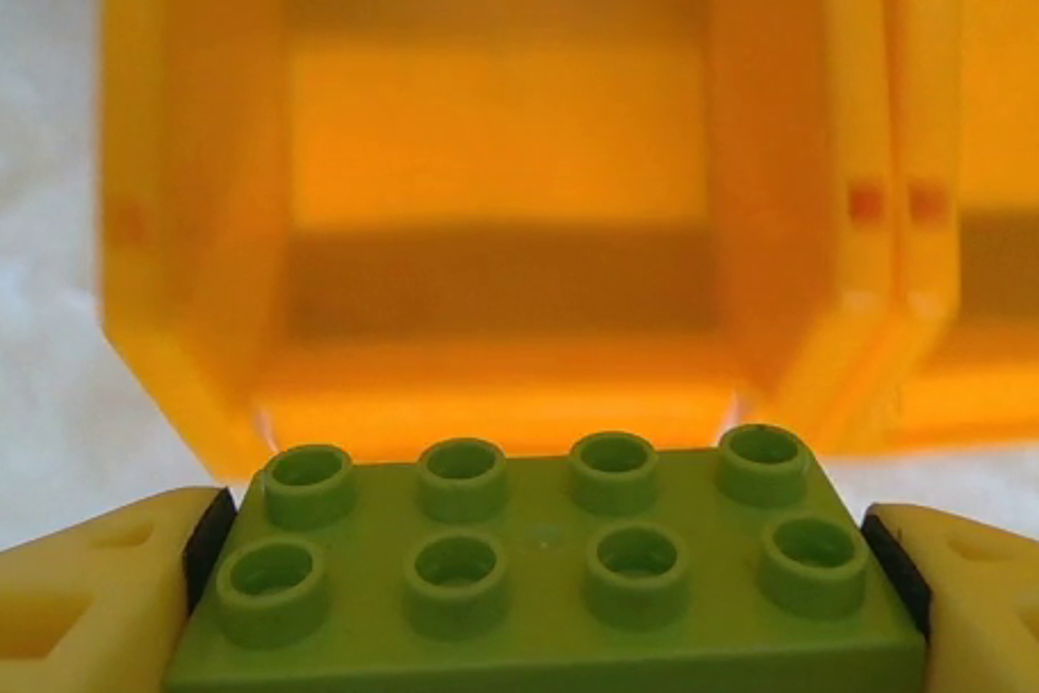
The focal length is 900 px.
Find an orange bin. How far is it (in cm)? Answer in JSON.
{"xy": [497, 64], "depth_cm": 21.2}
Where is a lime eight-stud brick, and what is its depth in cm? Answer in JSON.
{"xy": [618, 600], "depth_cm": 7.1}
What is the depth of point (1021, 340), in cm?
19.5
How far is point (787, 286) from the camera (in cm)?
15.6
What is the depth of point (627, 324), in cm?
21.6
